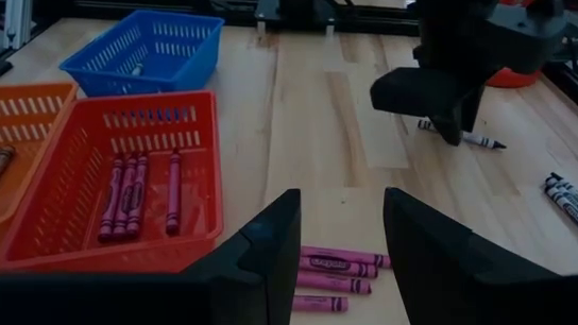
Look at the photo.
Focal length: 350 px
If sunlight bounced off a mirror at the magenta crayon at (319, 264) and landed on the grey crayon at (470, 137), which way in the frame would the reflected light travel, right or left?
=> right
If x increases rightward in the image, is the image x of the magenta crayon at (319, 264) minus the image x of the grey crayon at (470, 137) negative or positive?
=> negative
From which side should air be blown at the red-brown crayon at (116, 177) to move it toward the photo's middle, left or right?
=> left
A laser rangefinder at the camera fires one pulse that strikes both the magenta crayon at (319, 264) and the grey crayon at (470, 137). Does the reflection off the magenta crayon at (319, 264) come back later?
=> no
